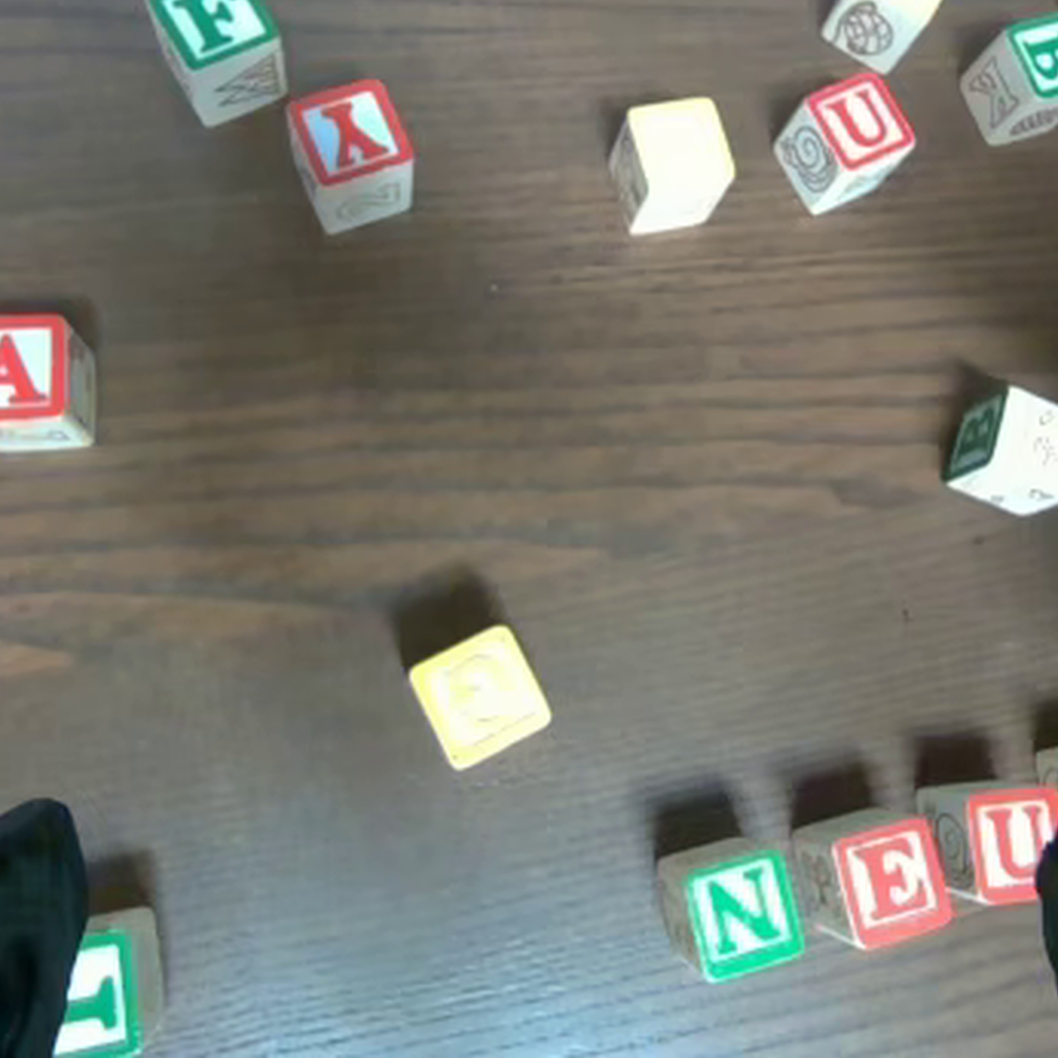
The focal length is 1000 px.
required jaw opening for the yellow-faced cube at 475,686: 30 mm.
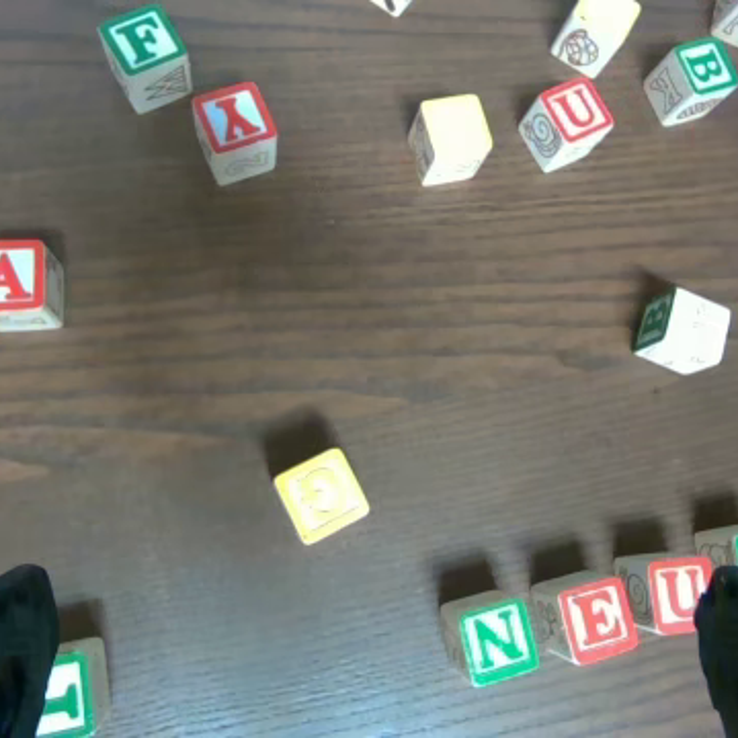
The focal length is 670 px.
required jaw opening for the pale cube at 687,320: 38 mm.
